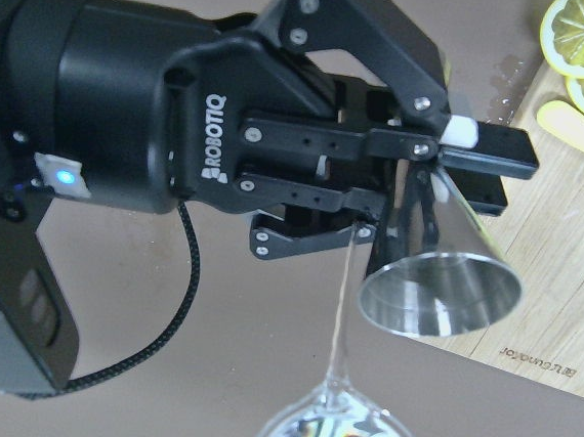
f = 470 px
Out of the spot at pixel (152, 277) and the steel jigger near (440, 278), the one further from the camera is the spot at pixel (152, 277).
